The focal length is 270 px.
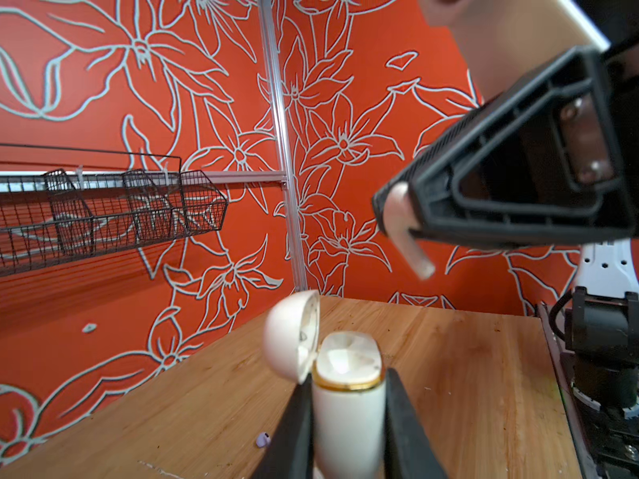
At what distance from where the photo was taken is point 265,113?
2.992ft

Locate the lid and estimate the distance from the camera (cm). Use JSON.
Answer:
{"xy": [290, 335], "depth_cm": 7.7}

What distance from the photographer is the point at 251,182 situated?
86.9 cm

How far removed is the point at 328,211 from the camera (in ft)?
3.02

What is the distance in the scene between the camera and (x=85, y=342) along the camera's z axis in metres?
0.55

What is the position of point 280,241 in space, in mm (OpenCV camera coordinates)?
(-131, 3, 972)

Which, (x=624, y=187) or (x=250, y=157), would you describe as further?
(x=250, y=157)

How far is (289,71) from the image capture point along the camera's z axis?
0.90 m

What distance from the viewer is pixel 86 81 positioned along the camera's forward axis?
543 millimetres

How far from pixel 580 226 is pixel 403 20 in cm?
80.4

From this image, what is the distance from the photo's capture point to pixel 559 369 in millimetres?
403

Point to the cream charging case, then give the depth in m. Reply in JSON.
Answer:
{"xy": [348, 414], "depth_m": 0.070}

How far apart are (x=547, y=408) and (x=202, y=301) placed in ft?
2.40

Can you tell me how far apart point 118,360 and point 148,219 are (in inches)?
10.74

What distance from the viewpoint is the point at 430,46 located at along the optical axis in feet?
2.12

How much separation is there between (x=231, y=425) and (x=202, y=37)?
838 millimetres

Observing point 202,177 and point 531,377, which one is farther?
point 202,177

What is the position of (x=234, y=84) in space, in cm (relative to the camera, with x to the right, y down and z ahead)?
(-24.8, -43.1, 81.2)
